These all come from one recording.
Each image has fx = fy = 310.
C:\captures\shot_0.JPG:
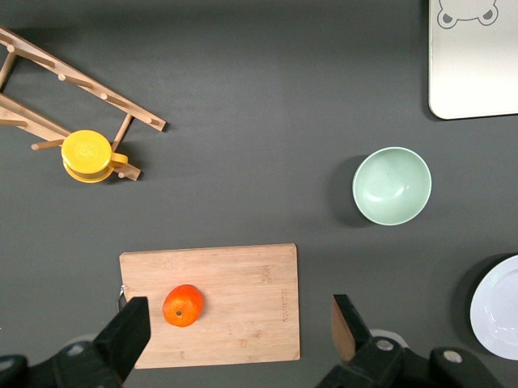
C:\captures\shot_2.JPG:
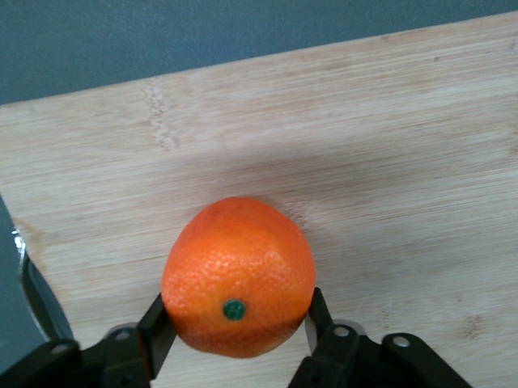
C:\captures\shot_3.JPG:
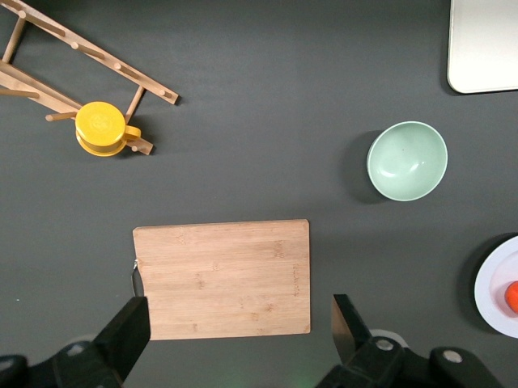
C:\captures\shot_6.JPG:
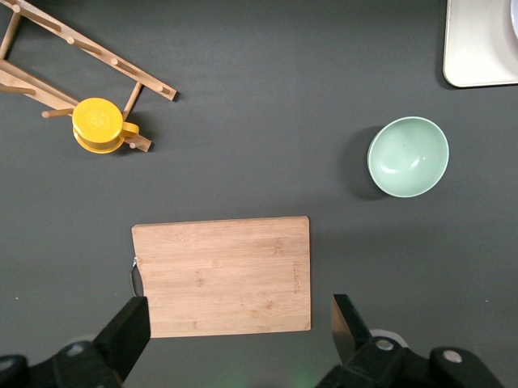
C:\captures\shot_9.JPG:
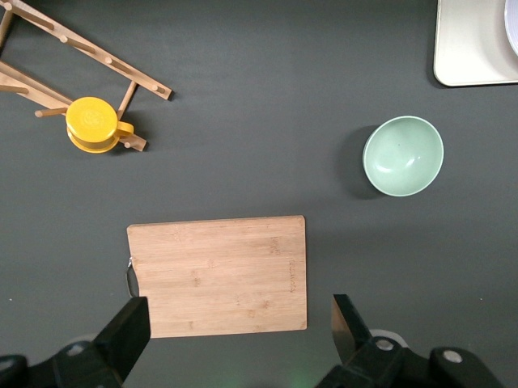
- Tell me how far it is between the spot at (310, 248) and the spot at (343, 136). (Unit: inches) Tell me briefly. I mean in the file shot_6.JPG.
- Straight line: 8.7 inches.
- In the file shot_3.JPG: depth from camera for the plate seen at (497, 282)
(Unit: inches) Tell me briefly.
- 24.1 inches.
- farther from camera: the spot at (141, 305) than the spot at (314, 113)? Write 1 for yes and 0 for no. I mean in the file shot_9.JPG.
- 0
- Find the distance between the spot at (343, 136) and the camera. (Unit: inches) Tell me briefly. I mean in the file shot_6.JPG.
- 22.1 inches.
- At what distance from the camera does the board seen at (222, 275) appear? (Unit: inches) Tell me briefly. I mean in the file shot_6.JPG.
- Its depth is about 23.8 inches.
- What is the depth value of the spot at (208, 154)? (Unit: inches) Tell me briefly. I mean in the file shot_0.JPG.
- Roughly 22.4 inches from the viewpoint.
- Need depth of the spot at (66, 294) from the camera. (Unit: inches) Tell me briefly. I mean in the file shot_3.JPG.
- Its depth is about 24.7 inches.
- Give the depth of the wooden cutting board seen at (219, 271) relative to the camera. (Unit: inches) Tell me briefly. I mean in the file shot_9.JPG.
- 23.7 inches.
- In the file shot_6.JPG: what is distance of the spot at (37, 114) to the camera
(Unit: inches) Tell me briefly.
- 21.6 inches from the camera.
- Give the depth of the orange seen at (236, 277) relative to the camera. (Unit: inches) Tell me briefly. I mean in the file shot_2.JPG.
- 4.6 inches from the camera.
